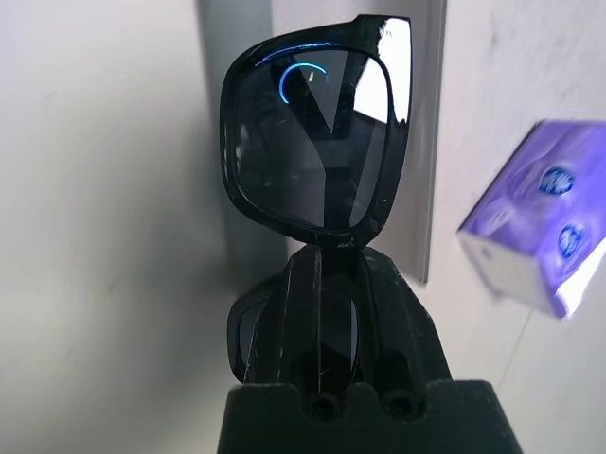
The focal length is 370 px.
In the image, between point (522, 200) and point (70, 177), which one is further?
point (522, 200)

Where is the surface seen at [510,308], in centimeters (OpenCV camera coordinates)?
(21.2, 8.5, 37.1)

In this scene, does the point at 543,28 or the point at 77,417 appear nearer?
the point at 77,417

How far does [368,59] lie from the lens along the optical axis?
101mm

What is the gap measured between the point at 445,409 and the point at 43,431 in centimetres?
17.7

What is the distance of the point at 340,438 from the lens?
54 mm

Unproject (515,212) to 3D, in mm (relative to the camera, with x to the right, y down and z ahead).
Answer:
(152, -9, 260)

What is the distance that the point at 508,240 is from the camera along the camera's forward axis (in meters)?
0.25

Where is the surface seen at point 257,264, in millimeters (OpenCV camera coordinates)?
(-22, 21, 195)

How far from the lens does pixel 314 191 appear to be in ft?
0.37

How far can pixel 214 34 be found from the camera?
0.15 meters

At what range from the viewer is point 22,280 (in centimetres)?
13.9

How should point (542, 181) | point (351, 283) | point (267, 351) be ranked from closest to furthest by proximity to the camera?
1. point (267, 351)
2. point (351, 283)
3. point (542, 181)

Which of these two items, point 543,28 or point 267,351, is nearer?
point 267,351

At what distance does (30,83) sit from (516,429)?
1.967 feet

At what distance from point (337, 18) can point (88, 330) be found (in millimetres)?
182

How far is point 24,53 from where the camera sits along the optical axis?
12.2 cm

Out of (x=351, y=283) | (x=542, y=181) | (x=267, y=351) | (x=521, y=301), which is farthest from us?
(x=521, y=301)

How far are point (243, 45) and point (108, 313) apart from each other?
129 millimetres

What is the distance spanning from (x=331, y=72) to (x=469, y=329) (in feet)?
1.01

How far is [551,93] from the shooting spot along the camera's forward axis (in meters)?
0.30

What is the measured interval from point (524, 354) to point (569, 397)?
236 mm

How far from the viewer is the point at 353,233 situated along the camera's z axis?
116 millimetres
